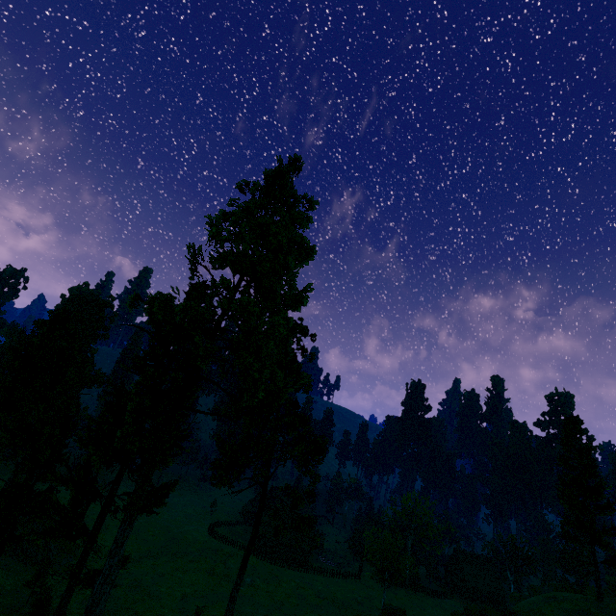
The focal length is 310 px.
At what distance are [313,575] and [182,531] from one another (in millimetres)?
24934

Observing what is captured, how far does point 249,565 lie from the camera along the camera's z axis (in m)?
50.0

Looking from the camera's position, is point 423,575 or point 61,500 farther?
point 423,575

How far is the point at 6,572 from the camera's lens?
34.9m

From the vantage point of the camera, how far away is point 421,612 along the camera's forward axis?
50.0 m

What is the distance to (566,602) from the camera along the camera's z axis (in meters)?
28.3

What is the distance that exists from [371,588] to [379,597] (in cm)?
304

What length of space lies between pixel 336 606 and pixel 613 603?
110 feet

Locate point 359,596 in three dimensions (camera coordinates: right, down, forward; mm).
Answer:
(8354, 46768, 49969)

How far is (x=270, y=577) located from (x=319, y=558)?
979 inches

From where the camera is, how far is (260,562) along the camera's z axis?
51938 mm

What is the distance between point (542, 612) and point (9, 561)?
188 feet

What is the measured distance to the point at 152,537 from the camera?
5378cm

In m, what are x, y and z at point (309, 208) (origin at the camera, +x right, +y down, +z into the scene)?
(0.14, -9.94, 30.72)

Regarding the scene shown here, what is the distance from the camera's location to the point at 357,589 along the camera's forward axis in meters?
52.5

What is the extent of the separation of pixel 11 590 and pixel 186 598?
716 inches

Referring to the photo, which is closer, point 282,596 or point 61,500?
point 282,596

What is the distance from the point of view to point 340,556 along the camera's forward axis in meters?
71.9

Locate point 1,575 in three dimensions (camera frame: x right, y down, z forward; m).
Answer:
(-34.00, 29.62, 34.16)

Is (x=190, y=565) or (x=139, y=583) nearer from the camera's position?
(x=139, y=583)

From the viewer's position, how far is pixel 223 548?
52.8 m

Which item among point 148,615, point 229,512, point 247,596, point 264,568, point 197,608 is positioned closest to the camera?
point 197,608

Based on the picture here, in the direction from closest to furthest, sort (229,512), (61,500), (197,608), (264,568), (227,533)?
1. (197,608)
2. (264,568)
3. (61,500)
4. (227,533)
5. (229,512)
